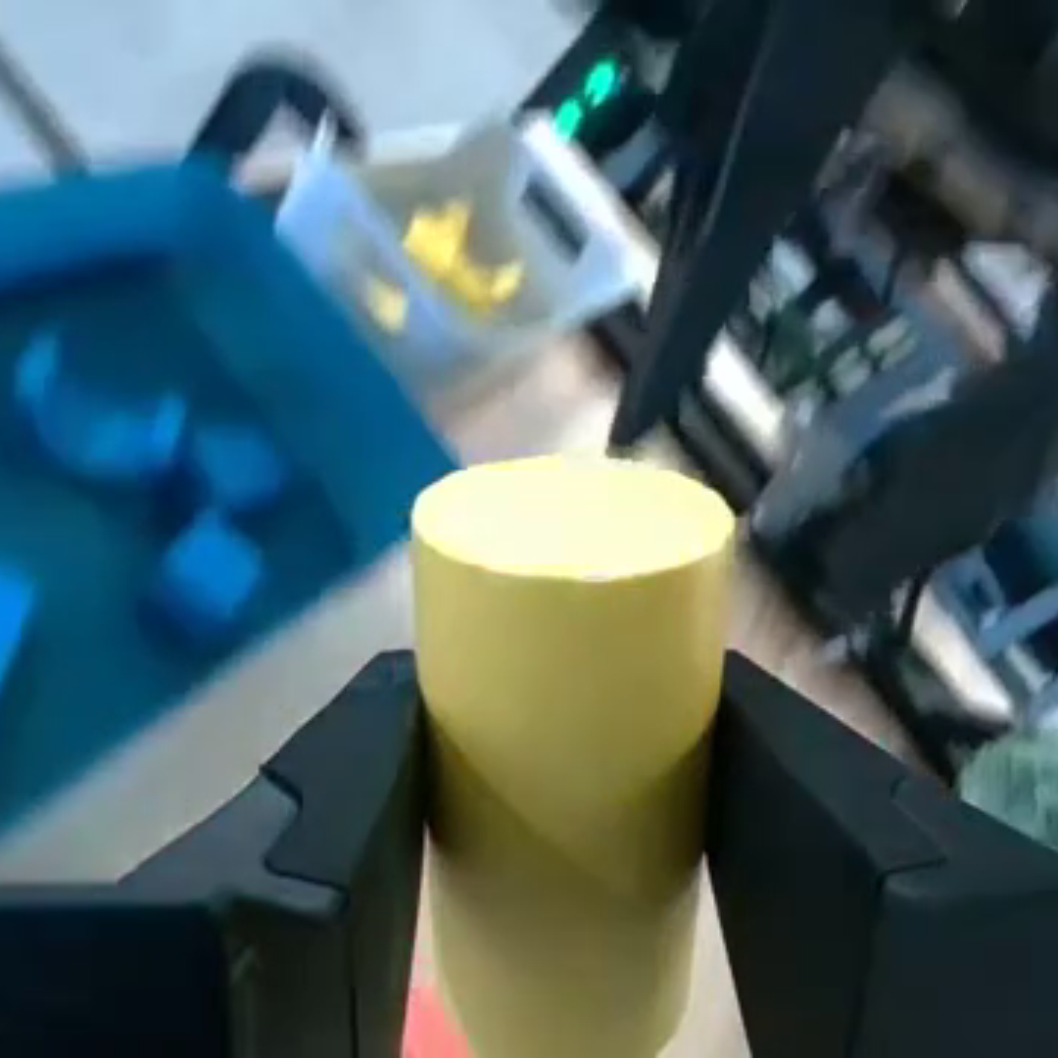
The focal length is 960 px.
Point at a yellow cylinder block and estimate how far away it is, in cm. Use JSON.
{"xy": [568, 545], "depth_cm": 8.4}
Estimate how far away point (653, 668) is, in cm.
8.3
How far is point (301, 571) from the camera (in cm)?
41.0
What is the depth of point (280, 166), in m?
0.516
